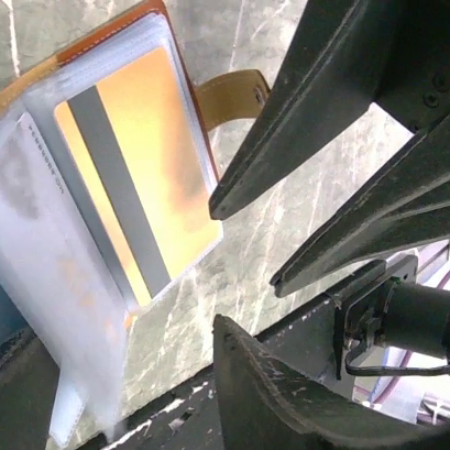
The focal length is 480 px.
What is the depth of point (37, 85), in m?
0.151
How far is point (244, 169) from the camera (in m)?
0.153
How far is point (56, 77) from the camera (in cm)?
15.1
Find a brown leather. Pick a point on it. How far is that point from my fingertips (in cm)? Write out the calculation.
Where the fingertips would meet: pixel (136, 322), depth ≈ 14.9 cm
Brown leather: pixel (230, 94), depth ≈ 20.9 cm
Ahead = object depth - fingertip depth = 20.9 - 14.9 = 6.0 cm
Right of the fingertips ≈ 3.9 cm
Down from the fingertips ≈ -9.4 cm
Total distance = √(ahead² + right² + down²) = √(6.0² + 3.9² + (-9.4)²) = 11.8 cm
